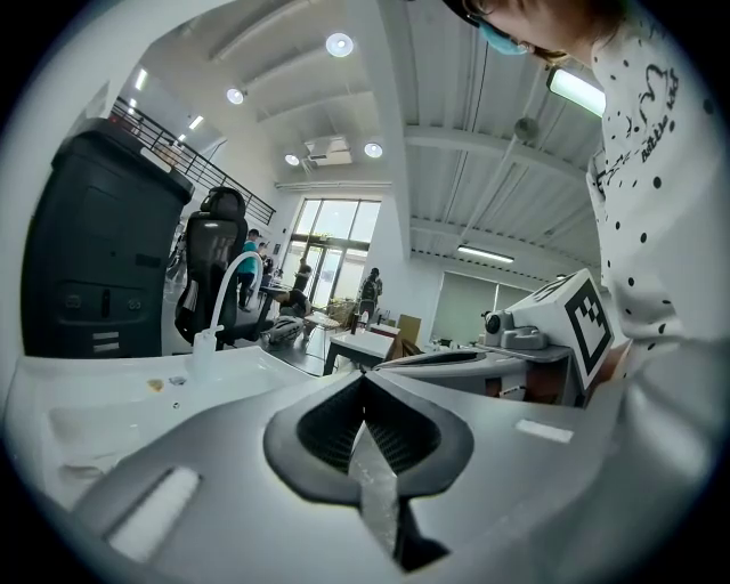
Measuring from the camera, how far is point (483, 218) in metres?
2.49

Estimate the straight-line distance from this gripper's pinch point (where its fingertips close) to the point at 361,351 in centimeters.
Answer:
113.4

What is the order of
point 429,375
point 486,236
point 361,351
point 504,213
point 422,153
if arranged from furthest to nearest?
point 486,236 → point 504,213 → point 422,153 → point 361,351 → point 429,375

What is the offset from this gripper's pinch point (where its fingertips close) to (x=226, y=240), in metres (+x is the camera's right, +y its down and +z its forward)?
(-0.667, -0.265, 0.560)

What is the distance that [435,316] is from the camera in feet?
14.77

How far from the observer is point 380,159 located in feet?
16.79

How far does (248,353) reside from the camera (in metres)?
0.49

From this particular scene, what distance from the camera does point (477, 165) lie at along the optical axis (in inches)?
61.13

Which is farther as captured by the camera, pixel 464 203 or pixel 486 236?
pixel 486 236

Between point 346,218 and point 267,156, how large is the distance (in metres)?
3.79

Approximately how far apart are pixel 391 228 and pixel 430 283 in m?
2.04

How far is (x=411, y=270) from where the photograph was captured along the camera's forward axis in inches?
188.90

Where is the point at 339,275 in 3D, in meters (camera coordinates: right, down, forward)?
(-0.898, -0.321, 5.830)

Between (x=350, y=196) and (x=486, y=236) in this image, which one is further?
(x=350, y=196)

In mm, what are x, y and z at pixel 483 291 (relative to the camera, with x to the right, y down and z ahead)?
(3295, 189, 4269)

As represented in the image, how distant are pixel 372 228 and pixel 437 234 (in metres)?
2.64

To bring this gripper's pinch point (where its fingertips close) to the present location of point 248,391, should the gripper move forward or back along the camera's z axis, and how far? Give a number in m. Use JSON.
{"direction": "forward", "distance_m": 0.221}

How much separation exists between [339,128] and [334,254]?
415.8 centimetres

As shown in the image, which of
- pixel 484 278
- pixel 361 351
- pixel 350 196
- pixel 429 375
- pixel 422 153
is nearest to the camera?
pixel 429 375

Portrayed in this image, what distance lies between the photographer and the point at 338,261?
19.395ft

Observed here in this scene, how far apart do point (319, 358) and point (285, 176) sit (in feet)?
23.67

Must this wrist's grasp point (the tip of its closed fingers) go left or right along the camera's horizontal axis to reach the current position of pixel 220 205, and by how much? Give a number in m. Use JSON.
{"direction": "left", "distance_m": 0.733}

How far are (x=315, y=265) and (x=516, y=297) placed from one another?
6593 mm

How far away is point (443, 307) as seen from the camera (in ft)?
14.70

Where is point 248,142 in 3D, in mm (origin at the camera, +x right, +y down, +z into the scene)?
(-3850, -4693, 3975)

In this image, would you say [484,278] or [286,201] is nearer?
[484,278]

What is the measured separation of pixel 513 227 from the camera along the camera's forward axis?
2.34 m
